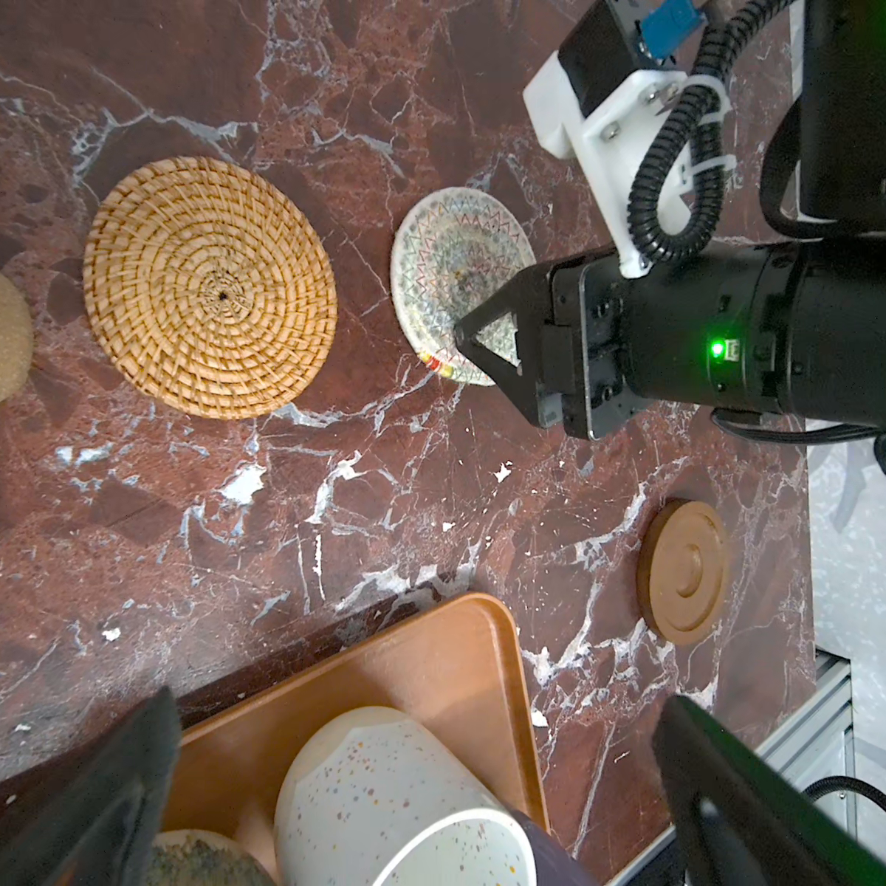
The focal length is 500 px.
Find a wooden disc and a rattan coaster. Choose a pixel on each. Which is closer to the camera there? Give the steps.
Wooden disc: at (685, 558), depth ≈ 40.5 cm
Rattan coaster: at (207, 275), depth ≈ 22.1 cm
Comparison: 22.1 < 40.5
Answer: rattan coaster
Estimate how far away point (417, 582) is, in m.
0.28
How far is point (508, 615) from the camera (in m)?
0.30
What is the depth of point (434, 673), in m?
0.29
